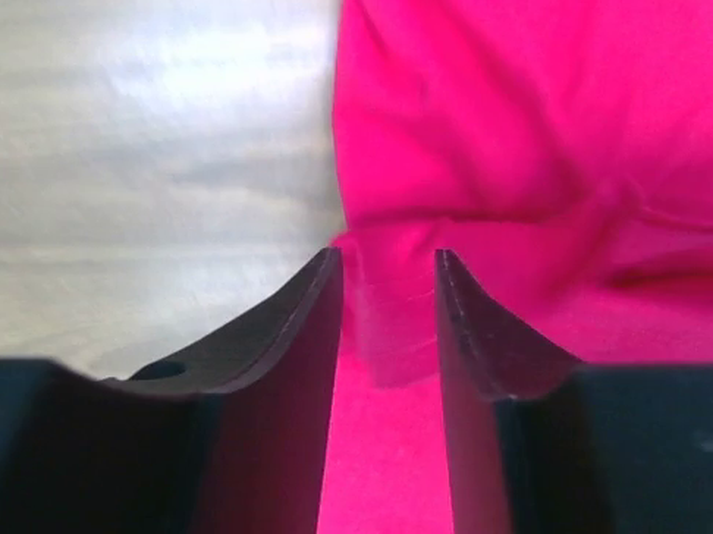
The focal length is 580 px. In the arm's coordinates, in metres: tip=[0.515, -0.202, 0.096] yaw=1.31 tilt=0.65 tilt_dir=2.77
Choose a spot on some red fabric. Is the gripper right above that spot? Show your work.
Red fabric: at (608, 65)
Where the gripper would land: (381, 200)
Gap right in the image ≈ 0.083 m
Gap up in the image ≈ 0.048 m
Image right, in the arm's axes = (cos(yaw), sin(yaw)) = (cos(1.31), sin(1.31)) = (0.258, 0.966)
Image up, in the arm's axes = (-sin(yaw), cos(yaw)) = (-0.966, 0.258)
Move = gap right × image right + gap up × image up = 0.083 × (0.258, 0.966) + 0.048 × (-0.966, 0.258) = (-0.025, 0.093) m
Goal = tip + move = (0.515, -0.202) + (-0.025, 0.093) = (0.490, -0.109) m
Length of the move = √((-0.025)² + 0.093²) = 0.096 m
Lined up (within 0.02 m)? 0.096 ≥ 0.02, so no
